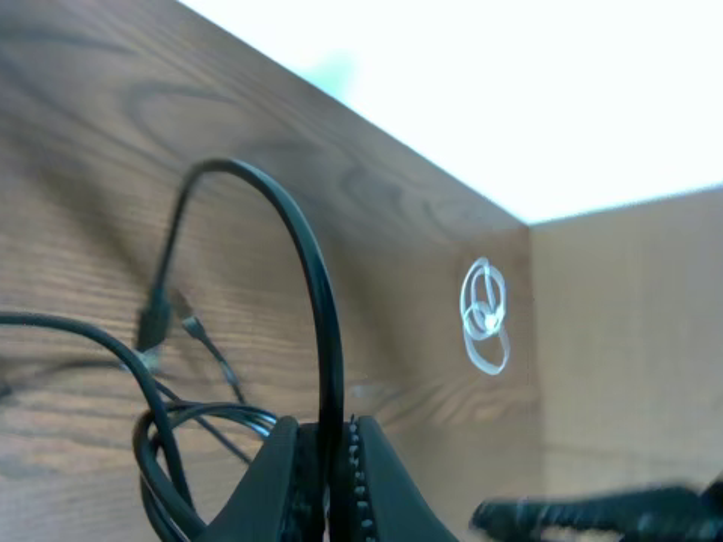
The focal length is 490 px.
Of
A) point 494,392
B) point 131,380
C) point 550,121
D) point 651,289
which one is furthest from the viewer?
point 651,289

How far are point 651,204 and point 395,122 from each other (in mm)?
515

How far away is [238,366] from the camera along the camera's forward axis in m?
0.38

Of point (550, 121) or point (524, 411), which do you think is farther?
point (524, 411)

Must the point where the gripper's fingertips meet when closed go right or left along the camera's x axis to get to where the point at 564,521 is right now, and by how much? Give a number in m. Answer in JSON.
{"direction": "right", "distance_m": 0.082}

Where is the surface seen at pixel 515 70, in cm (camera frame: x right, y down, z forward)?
(15.1, -19.8, 49.3)

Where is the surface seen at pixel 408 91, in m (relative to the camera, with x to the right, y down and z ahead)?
(0.049, -0.191, 0.523)

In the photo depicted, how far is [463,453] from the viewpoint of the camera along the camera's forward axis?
0.65 meters

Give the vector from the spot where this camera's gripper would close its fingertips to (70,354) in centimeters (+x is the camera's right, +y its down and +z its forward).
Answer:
(-16.9, 1.7, 18.8)

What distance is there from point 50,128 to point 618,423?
0.88 metres

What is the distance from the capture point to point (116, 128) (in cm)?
32.5

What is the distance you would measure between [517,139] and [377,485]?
63.2cm

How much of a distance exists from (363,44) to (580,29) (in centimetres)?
18.9

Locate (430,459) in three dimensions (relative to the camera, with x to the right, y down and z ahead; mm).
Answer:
(80, 225, 587)

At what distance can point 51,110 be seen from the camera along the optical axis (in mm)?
292

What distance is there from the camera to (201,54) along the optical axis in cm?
39.1

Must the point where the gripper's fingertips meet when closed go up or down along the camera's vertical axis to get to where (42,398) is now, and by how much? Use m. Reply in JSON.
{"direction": "down", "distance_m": 0.040}

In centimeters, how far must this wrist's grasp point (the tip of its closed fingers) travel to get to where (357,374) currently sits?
41.3

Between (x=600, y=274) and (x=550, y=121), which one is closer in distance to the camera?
(x=550, y=121)

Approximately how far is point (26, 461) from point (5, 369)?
5.3 cm

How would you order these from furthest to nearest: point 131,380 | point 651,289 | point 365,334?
point 651,289 > point 365,334 > point 131,380

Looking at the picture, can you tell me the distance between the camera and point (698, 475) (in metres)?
0.75

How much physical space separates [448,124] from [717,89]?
11.01 inches

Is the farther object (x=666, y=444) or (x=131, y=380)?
(x=666, y=444)

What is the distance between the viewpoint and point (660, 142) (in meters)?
0.66

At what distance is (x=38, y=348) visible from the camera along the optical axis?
27.0cm

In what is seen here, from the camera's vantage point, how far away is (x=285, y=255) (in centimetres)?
44.1
